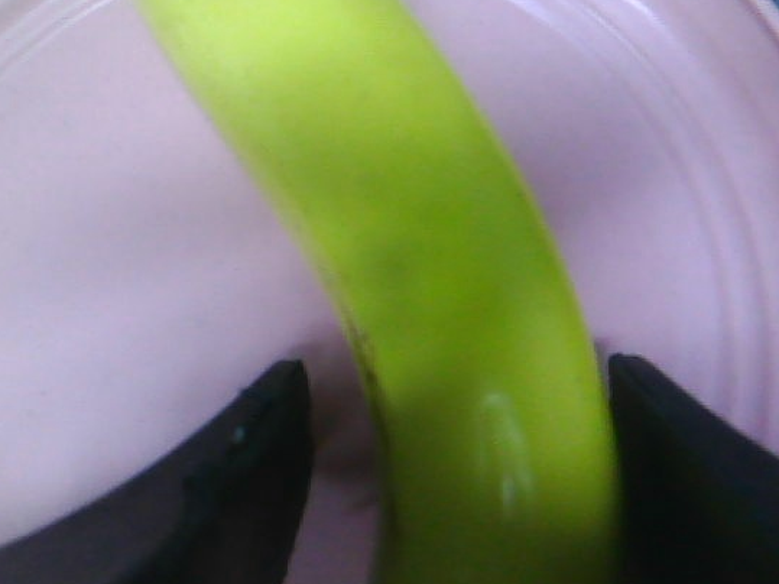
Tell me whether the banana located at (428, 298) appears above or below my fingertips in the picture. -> above
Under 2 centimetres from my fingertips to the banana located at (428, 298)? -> no
